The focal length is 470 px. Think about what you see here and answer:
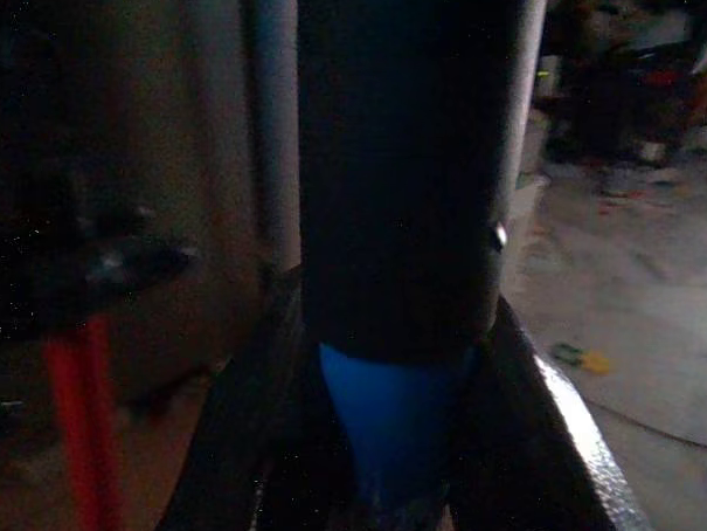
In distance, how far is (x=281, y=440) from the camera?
5.7cm

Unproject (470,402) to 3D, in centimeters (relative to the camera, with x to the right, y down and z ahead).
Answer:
(1.6, 1.9, 6.7)

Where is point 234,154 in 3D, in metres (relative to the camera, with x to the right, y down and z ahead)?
(-0.234, -0.216, 0.915)

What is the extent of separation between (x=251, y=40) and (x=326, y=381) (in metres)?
0.943

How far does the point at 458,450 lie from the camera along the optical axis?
0.068 metres

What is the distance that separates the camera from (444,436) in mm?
67

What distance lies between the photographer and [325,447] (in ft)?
0.205

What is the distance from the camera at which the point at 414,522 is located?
0.237ft

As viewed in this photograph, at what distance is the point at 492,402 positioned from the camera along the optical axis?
0.211 feet

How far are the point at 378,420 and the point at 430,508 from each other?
0.021 m

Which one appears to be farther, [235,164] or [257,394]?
[235,164]

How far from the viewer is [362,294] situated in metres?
0.057

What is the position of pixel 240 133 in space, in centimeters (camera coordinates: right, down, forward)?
(-22.2, -25.6, 91.0)

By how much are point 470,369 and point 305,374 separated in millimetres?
23

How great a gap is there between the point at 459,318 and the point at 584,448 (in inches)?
0.86

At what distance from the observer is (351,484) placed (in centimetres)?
6.7

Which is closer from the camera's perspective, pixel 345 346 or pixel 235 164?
pixel 345 346

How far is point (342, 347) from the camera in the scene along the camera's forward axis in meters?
0.060

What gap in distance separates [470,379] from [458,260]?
19 millimetres

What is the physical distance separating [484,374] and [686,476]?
1191 millimetres
